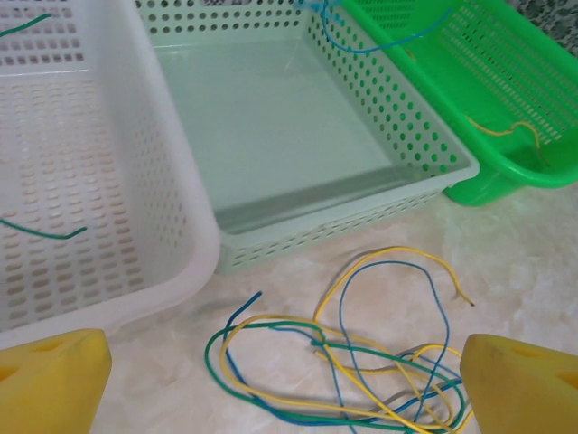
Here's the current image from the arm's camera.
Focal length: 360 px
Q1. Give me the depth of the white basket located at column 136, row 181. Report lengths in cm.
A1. 30.3 cm

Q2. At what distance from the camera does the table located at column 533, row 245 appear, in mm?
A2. 399 mm

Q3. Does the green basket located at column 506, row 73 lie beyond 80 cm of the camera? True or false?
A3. False

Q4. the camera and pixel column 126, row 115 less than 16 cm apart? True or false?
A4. False

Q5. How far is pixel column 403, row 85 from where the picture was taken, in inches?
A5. 14.6 in

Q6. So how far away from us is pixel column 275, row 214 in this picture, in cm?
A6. 34.2 cm

